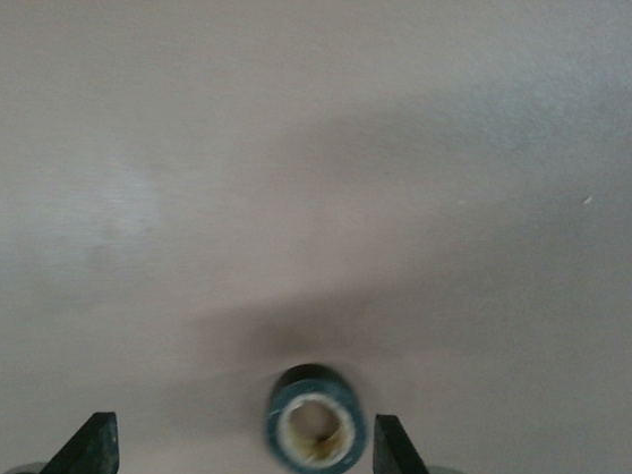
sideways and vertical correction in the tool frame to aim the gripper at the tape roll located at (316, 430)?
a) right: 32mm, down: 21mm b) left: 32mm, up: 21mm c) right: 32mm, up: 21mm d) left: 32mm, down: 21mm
a
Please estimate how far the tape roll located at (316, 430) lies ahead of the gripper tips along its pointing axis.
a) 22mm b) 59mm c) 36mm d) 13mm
b
